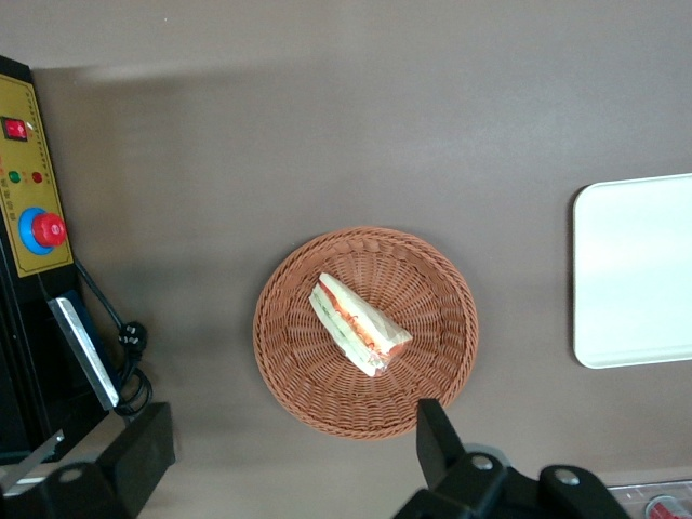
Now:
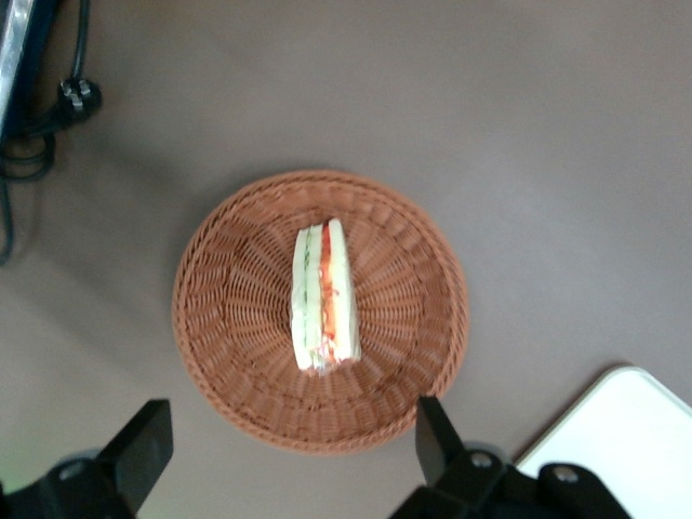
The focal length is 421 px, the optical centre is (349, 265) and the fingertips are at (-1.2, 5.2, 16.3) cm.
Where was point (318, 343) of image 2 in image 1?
[368, 354]
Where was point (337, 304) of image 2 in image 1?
[361, 323]
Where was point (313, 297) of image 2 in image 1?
[346, 330]
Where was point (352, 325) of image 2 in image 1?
[384, 328]
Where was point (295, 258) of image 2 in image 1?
[319, 315]
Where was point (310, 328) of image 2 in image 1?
[358, 348]
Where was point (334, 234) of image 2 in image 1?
[328, 283]
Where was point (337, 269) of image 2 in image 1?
[345, 302]
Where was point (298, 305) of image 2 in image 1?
[342, 341]
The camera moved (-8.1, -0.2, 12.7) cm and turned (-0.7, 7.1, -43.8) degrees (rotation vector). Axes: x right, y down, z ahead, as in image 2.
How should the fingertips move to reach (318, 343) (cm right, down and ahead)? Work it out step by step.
Same point in image 1: (368, 354)
Lens distortion: small
With the camera's turn undone = (368, 354) rotated by (0.7, -7.1, 43.8) degrees = (255, 319)
Shift in x = 255 - 318 = -63 px
Pixels from centre = 255 - 349 = -94 px
Depth = (focal length · move right - pixels from centre · move ahead) / shift = (421 · (-8.1) - (-94) · 12.7) / (-63) = (-3410.1 - (-1193.8)) / (-63) = -2216.3 / (-63) = 35.2 cm
Right of the camera = (x - centre x) · depth / focal length = (318 - 349) · 35.2 / 421 = -2.6 cm
Down from the camera = (y - centre y) · depth / focal length = (343 - 265) · 35.2 / 421 = 6.5 cm
Offset = (right, down, depth) - fingertips = (-2.6, 6.5, 35.2) - (-1.2, 5.2, 16.3) = (-1.4, 1.3, 18.9) cm
Between the fingers? no
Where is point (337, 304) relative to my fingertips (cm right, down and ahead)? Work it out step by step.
Same point in image 1: (361, 323)
Lens distortion: small
With the camera's turn undone = (361, 323) rotated by (0.7, -7.1, 43.8) degrees = (272, 292)
Shift in x = 272 - 337 = -65 px
Pixels from centre = 272 - 349 = -77 px
Depth = (focal length · move right - pixels from centre · move ahead) / shift = (421 · (-8.1) - (-77) · 12.7) / (-65) = (-3410.1 - (-977.9)) / (-65) = -2432.2 / (-65) = 37.4 cm
Right of the camera = (x - centre x) · depth / focal length = (337 - 349) · 37.4 / 421 = -1.1 cm
Down from the camera = (y - centre y) · depth / focal length = (304 - 265) · 37.4 / 421 = 3.5 cm
Offset = (right, down, depth) - fingertips = (-1.1, 3.5, 37.4) - (-1.2, 5.2, 16.3) = (0.1, -1.7, 21.1) cm
Between the fingers? no
